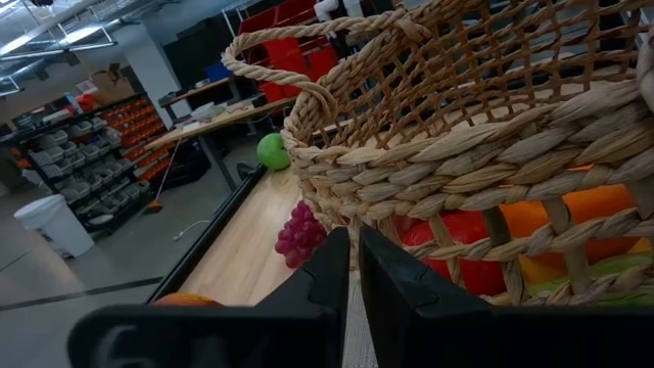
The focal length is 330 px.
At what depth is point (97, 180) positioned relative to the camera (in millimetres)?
3774

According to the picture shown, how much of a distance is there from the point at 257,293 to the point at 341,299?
1.140 feet

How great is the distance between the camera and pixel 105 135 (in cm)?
405.2

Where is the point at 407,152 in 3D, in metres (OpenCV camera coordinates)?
(0.029, -0.013, 0.126)

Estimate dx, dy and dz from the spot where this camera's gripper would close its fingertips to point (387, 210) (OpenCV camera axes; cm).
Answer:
(1.4, -1.0, 3.0)

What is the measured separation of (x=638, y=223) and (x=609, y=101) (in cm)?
4.2

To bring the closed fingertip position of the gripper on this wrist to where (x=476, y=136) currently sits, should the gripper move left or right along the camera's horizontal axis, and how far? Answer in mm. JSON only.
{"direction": "right", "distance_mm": 40}

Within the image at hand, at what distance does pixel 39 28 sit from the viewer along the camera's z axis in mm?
4689

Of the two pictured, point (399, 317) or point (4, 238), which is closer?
point (399, 317)

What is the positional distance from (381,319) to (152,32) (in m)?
6.121

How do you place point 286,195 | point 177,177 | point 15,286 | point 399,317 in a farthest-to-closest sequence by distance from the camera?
point 177,177, point 15,286, point 286,195, point 399,317

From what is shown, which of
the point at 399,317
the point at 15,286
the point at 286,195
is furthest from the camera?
the point at 15,286

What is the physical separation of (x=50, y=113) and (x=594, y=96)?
475.6 cm

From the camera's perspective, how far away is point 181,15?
491.1 cm

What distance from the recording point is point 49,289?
3.036 m

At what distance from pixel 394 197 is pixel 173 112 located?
5656 millimetres

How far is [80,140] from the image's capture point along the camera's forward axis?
148.39 inches

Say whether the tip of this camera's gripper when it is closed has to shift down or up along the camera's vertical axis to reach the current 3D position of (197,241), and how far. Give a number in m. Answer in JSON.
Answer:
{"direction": "down", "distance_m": 0.070}

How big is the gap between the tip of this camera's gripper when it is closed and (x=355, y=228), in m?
0.047

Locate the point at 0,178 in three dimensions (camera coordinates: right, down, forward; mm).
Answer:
(-4385, -125, 4368)

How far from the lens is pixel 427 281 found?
6.8cm

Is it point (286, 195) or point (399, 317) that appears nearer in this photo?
point (399, 317)

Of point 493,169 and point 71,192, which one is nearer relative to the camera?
point 493,169

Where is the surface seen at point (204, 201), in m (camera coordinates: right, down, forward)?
(-1.379, 0.156, 3.653)

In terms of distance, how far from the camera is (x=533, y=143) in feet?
0.354

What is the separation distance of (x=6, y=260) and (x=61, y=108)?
194.7cm

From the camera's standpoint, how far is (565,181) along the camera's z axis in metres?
0.108
